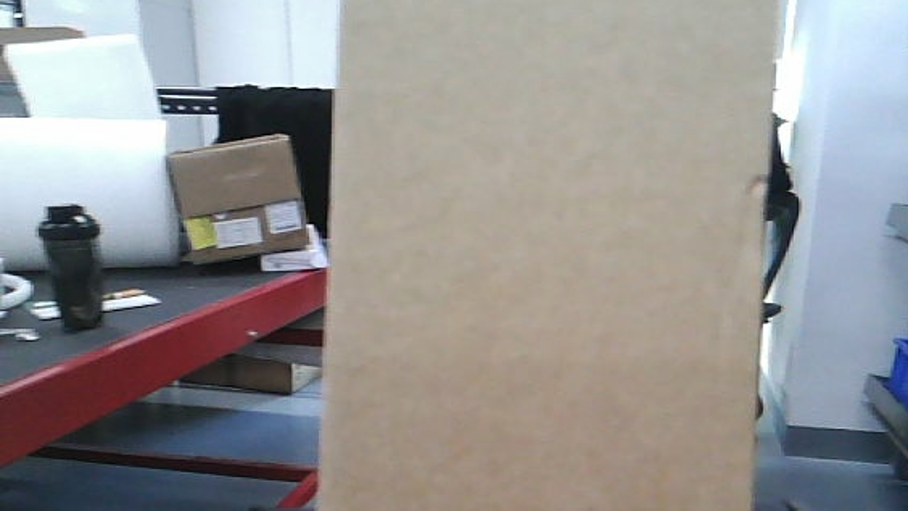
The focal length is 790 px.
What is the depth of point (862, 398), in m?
2.559
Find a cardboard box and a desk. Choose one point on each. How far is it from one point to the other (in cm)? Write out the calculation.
Cardboard box: at (540, 366), depth ≈ 8.0 cm
Desk: at (163, 361), depth ≈ 139.7 cm
Gap across the image ≈ 62.5 cm
Depth gap = 139.7 - 8.0 = 131.7 cm
Distance = √(gap across the image² + depth gap²) = √(62.5² + 131.7²) = 145.8 cm
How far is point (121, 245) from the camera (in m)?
1.774
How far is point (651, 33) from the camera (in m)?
0.080
